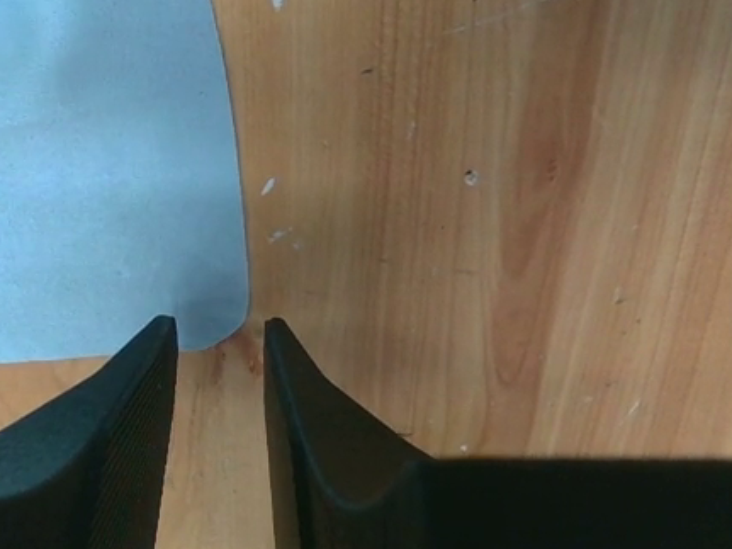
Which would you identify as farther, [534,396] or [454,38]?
[534,396]

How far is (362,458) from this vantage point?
0.263ft

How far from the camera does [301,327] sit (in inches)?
6.25

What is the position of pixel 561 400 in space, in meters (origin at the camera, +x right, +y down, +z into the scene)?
(0.044, 0.029, 0.181)

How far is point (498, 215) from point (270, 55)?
0.057m

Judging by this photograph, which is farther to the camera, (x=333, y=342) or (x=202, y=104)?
(x=333, y=342)

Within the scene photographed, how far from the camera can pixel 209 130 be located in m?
0.134

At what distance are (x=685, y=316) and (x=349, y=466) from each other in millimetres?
122

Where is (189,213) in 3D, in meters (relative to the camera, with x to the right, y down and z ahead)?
(-0.035, -0.012, 0.141)

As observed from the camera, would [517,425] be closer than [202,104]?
No

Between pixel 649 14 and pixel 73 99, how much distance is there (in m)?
0.107

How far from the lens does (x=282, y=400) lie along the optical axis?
0.335ft

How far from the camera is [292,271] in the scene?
0.152 metres

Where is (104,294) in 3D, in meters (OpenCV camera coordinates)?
(-0.055, 0.004, 0.146)

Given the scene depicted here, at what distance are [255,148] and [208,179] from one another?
0.011 m

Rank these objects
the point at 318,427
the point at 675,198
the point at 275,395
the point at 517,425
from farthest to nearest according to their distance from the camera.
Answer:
the point at 517,425 → the point at 675,198 → the point at 275,395 → the point at 318,427

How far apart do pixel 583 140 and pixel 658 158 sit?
0.66 inches

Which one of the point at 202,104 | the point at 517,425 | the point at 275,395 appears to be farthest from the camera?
the point at 517,425

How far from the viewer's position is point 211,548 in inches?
7.30

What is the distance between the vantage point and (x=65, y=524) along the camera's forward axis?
60 mm

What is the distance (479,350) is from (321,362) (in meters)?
0.035

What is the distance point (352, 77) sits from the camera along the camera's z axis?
0.135 m

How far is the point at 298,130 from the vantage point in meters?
0.138
